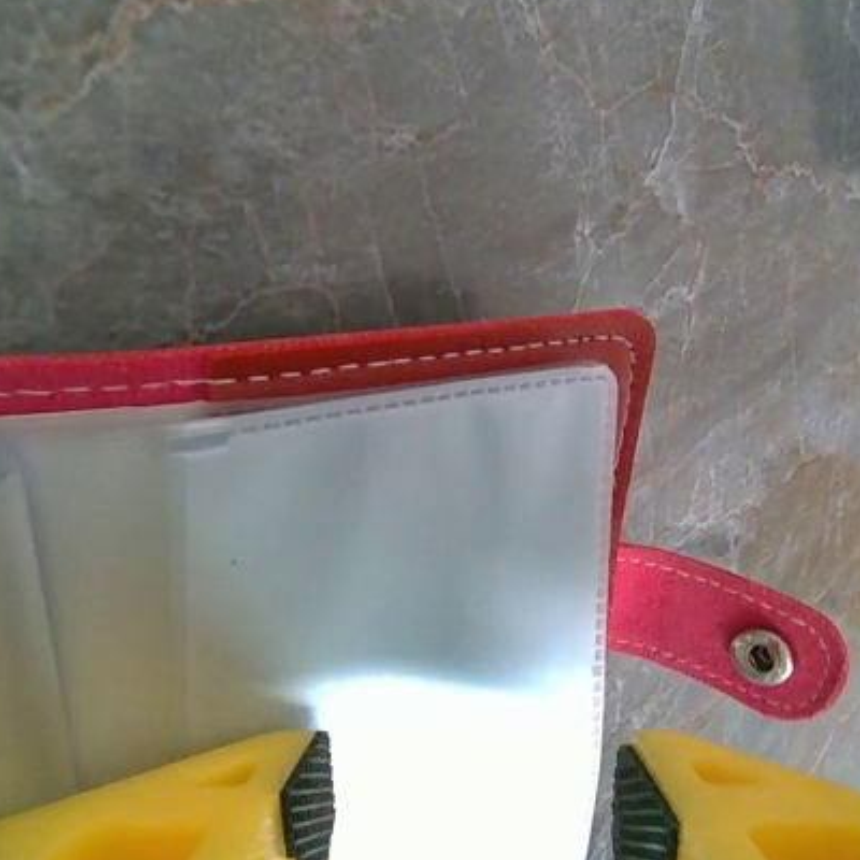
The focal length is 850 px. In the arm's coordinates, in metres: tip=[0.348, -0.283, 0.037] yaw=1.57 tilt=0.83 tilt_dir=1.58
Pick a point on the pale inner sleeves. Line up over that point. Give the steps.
Pale inner sleeves: at (385, 540)
Going straight down, the gripper lands at: (418, 732)
Gap right in the picture ≈ -0.001 m
Gap up in the picture ≈ 0.025 m
Picture right, in the arm's axes = (cos(yaw), sin(yaw)) = (cos(1.57), sin(1.57)) = (0.001, 1.000)
Picture up, in the arm's axes = (-sin(yaw), cos(yaw)) = (-1.000, 0.001)
Move = gap right × picture right + gap up × picture up = -0.001 × (0.001, 1.000) + 0.025 × (-1.000, 0.001) = (-0.025, -0.001) m
Goal = tip + move = (0.348, -0.283) + (-0.025, -0.001) = (0.323, -0.284) m
Distance to move = √((-0.025)² + (-0.001)²) = 0.025 m
Lined up before the move (within 0.02 m)? 0.025 ≥ 0.02, so no
